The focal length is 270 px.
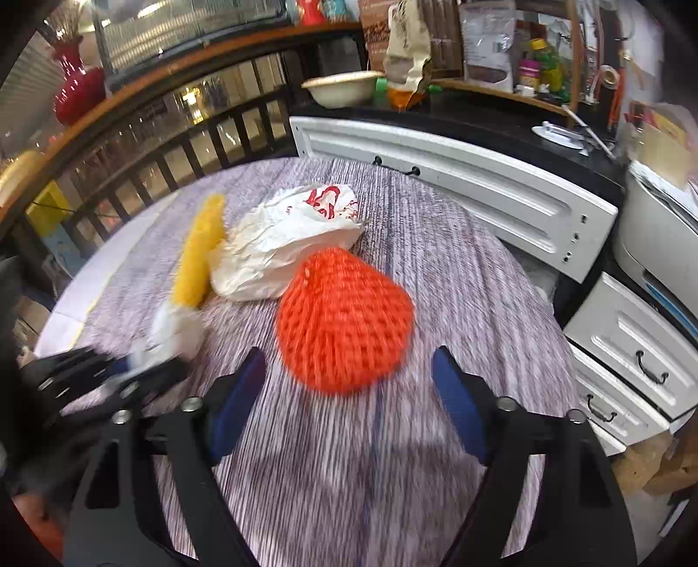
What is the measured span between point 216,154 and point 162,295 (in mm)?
1176

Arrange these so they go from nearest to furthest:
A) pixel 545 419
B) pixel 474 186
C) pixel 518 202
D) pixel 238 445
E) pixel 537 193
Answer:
pixel 545 419
pixel 238 445
pixel 537 193
pixel 518 202
pixel 474 186

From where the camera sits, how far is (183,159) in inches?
39.59

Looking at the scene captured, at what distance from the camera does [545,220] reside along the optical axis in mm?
323

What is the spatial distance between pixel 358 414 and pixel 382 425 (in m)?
0.02

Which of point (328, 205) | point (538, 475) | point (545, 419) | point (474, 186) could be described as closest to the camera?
point (545, 419)

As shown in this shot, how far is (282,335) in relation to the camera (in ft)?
0.56

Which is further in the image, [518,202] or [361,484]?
[518,202]

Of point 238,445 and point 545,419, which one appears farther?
point 238,445

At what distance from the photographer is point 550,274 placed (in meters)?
0.39

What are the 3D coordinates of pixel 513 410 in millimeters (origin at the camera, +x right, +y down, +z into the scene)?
(53, 41, 68)

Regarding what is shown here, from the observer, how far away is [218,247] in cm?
20.7

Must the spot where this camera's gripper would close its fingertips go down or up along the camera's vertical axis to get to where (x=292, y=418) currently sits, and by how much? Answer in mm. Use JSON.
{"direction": "down", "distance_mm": 47}

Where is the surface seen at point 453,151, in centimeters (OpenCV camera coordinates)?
(16.9, -21.5, 37.8)

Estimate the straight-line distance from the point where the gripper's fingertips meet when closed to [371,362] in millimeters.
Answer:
18

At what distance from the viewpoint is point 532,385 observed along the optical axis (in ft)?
0.43

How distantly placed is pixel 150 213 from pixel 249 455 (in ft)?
1.68

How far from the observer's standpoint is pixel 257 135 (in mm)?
1196

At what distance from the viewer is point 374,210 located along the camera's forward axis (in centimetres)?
27.2

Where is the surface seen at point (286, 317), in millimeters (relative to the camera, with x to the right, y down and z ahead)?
(-41, 23, 171)

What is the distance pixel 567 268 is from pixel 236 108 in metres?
1.42

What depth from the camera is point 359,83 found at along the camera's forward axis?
1.550 feet

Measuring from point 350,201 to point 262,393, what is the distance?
0.16 metres

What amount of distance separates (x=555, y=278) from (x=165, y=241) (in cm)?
65.2

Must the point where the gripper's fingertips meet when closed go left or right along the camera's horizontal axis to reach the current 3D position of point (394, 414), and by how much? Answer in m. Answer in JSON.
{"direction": "right", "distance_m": 0.024}

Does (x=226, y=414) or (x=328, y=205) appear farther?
(x=328, y=205)

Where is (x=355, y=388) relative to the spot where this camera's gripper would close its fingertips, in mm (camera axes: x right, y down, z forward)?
(2, 26, 22)
